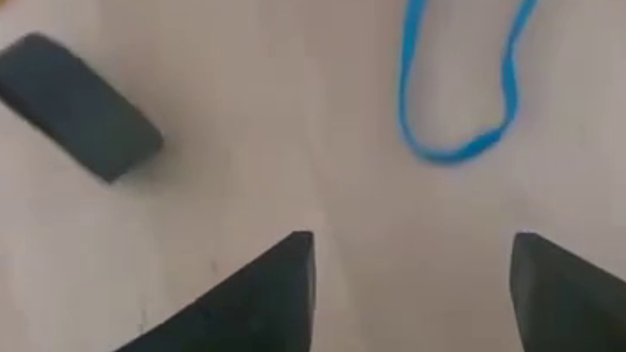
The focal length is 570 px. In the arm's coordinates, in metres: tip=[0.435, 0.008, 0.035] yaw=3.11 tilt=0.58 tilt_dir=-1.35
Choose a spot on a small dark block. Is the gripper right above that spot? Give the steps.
Small dark block: at (35, 74)
Spot straight below the gripper: (423, 277)
Error right in the image ~ -0.101 m
Error up in the image ~ 0.052 m
Image right, in the arm's axes = (cos(yaw), sin(yaw)) = (cos(3.11), sin(3.11)) = (-1.000, 0.032)
Image up, in the arm's axes = (-sin(yaw), cos(yaw)) = (-0.032, -1.000)
Move = error right * image right + error up * image up = -0.101 * (-1.000, 0.032) + 0.052 * (-0.032, -1.000) = (0.099, -0.055) m
Goal = tip + move = (0.435, 0.008) + (0.099, -0.055) = (0.534, -0.047) m
Length of the move = sqrt(0.099**2 + (-0.055)**2) = 0.113 m
Lined up (within 0.02 m)? 0.113 >= 0.02, so no
